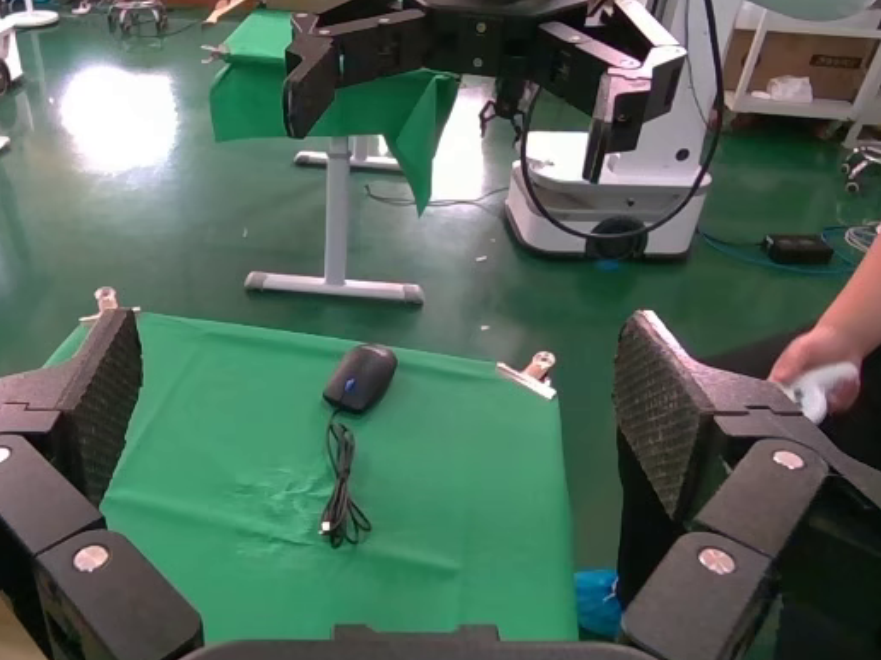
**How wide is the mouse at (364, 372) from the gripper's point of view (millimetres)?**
62 mm

